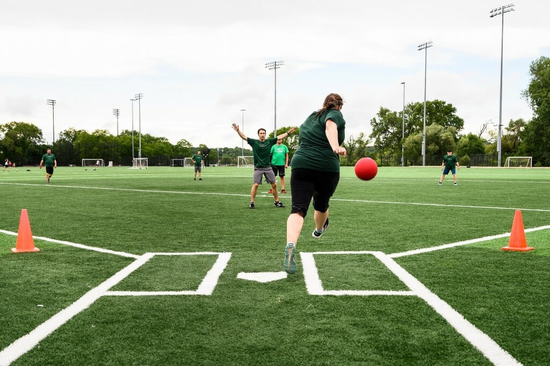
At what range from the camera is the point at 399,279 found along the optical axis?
503 cm

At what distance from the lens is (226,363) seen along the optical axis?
119 inches

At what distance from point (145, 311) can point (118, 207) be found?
8880 millimetres

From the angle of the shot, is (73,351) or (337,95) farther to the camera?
(337,95)

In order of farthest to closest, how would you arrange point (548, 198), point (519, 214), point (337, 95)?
point (548, 198), point (519, 214), point (337, 95)

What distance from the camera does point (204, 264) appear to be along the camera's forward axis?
5.78 m

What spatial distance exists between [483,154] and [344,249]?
76910mm

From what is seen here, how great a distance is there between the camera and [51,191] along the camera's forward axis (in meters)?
18.6

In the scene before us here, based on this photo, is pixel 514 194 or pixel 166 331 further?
pixel 514 194

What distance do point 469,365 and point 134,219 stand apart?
8.22 meters

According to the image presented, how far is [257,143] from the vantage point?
1238 centimetres

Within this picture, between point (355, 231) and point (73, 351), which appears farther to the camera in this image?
point (355, 231)

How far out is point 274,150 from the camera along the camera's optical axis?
1606 cm

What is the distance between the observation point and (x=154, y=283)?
493 cm

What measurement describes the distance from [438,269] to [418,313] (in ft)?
5.54

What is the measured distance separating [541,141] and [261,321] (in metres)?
81.0

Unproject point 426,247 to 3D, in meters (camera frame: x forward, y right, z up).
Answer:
(6.77, 2.17, -0.93)

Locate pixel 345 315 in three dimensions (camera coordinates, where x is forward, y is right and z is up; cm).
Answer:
(389, 58, -110)

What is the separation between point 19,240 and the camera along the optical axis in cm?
652

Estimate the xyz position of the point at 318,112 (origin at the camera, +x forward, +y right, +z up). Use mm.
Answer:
(5586, 513, 838)

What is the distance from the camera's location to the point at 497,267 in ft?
18.1

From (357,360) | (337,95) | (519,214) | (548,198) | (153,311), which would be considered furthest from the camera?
(548,198)

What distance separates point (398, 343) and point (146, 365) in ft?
5.68
